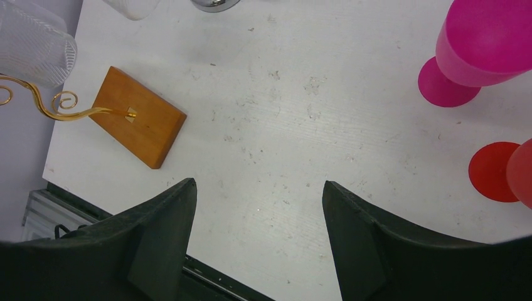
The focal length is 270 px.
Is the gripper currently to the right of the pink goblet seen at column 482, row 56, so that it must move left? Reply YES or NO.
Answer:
NO
